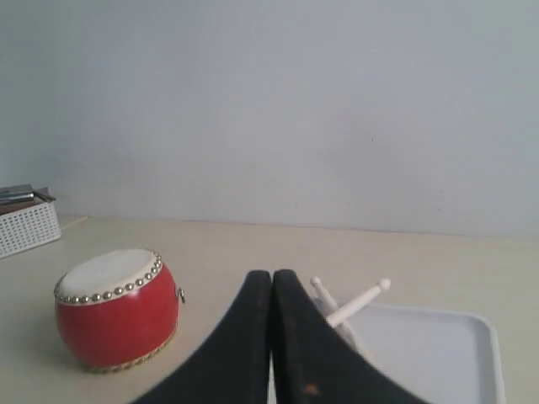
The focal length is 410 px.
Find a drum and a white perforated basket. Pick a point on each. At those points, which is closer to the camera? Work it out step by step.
Drum: pixel (116, 312), depth ≈ 44.0 cm
White perforated basket: pixel (25, 228), depth ≈ 89.5 cm
Compare the depths: 44.0 < 89.5
Closer: drum
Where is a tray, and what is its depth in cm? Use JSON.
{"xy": [438, 354], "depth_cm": 42.2}
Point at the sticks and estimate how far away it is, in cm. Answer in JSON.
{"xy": [358, 300], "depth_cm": 48.2}
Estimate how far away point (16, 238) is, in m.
0.890
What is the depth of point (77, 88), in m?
0.902
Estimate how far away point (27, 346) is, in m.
0.550
